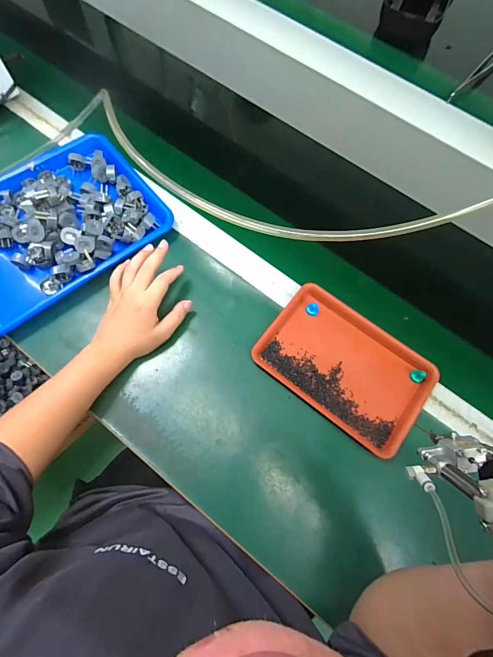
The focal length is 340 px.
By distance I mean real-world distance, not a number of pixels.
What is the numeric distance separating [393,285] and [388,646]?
2.602ft

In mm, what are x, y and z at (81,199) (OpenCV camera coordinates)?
(-271, -211, 553)

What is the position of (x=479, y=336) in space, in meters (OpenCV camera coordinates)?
(0.497, 0.017, 0.722)

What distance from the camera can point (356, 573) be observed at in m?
0.44

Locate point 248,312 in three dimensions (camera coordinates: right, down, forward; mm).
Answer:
(4, -25, 522)

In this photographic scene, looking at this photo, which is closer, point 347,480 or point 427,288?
point 347,480

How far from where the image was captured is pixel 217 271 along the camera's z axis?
0.54 m

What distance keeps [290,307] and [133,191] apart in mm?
325

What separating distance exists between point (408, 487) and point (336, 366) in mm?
180

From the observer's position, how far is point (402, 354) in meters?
0.51

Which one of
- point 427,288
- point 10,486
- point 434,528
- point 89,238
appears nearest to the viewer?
point 10,486

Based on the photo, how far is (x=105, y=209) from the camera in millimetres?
549

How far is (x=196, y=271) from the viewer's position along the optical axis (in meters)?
0.55

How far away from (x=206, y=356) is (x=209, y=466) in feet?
0.50

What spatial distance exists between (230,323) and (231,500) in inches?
9.64

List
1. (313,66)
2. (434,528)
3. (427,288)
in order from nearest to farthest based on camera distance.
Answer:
1. (313,66)
2. (434,528)
3. (427,288)

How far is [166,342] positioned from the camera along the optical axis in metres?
0.51

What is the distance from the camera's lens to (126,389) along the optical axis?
0.48 metres

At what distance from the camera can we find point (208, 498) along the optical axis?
0.45m

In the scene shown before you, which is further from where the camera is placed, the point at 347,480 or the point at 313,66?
the point at 347,480

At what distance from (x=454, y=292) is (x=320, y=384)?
1.526 feet

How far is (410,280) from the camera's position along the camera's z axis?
873mm

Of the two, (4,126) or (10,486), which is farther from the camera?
(4,126)
